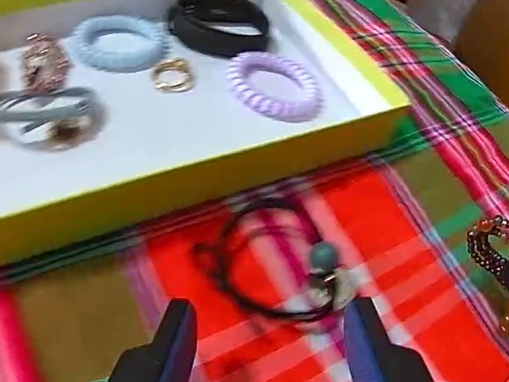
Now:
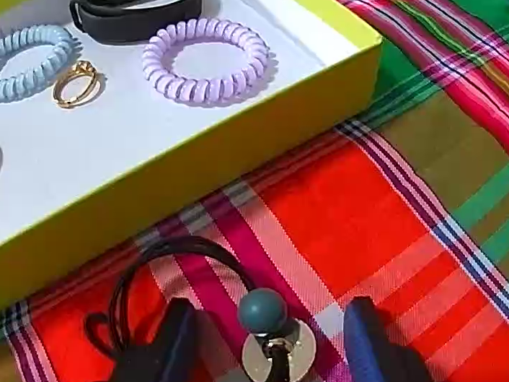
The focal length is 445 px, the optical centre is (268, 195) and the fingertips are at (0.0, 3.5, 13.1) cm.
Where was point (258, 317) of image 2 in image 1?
[323, 260]
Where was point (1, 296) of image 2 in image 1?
[109, 221]
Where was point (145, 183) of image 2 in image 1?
[238, 163]
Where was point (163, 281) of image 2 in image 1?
[248, 229]
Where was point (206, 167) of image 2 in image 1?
[282, 162]
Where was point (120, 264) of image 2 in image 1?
[216, 213]
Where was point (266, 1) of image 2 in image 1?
[319, 52]
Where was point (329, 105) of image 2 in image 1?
[363, 140]
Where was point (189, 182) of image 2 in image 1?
[269, 169]
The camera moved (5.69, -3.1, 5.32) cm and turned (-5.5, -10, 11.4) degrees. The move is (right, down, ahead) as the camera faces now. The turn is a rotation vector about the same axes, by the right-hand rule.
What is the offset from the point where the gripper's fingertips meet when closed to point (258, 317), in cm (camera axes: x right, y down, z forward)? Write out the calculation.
Same point in image 1: (323, 260)
Lens distortion: small
With the camera's turn undone = (323, 260) rotated by (5.5, 10, -11.4) degrees = (411, 198)
Shift in x = 411 - 258 = 153 px
Pixels from centre = 411 - 268 = 143 px
Depth = (focal length · move right - pixels from centre · move ahead) / shift = (445 · 5.69 - 143 · 5.32) / 153 = (2532.05 - 760.76) / 153 = 1771.29 / 153 = 11.6 cm
Right of the camera = (x - centre x) · depth / focal length = (258 - 268) · 11.6 / 445 = -0.3 cm
Down from the camera = (y - centre y) · depth / focal length = (317 - 195) · 11.6 / 445 = 3.2 cm
From the fingertips = (right, down, depth) - fingertips = (-0.3, 3.2, 11.6) - (0.0, 3.5, 13.1) = (-0.3, -0.3, -1.5) cm
Between the fingers? yes
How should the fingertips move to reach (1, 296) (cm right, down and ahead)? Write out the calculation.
Same point in image 1: (109, 221)
Lens distortion: too large to triangulate
Depth ≈ 11.5 cm
Right of the camera ≈ -8.1 cm
Down from the camera ≈ 3.1 cm
From the fingertips = (right, down, depth) - fingertips = (-8.1, 3.1, 11.5) - (0.0, 3.5, 13.1) = (-8.1, -0.4, -1.6) cm
Between the fingers? no
